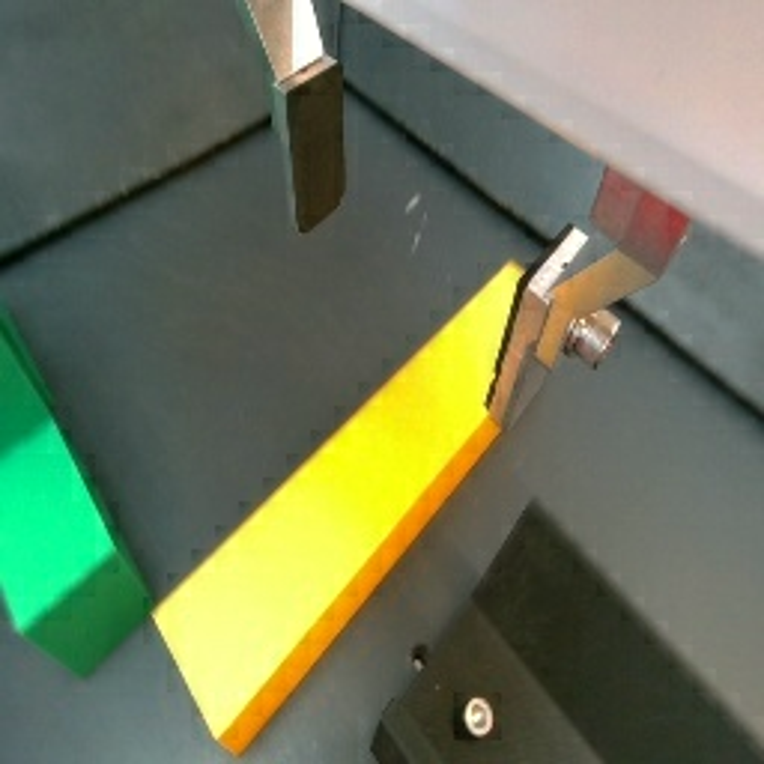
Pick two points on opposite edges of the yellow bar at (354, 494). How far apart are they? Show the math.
True span ≈ 4.9 cm
Edge pixels: (311, 459), (410, 540)
Span in pixels = √((410 - 311)² + (540 - 459)²) = 128 px
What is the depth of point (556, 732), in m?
0.17
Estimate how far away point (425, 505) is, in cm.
19.2
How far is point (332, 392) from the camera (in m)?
0.24
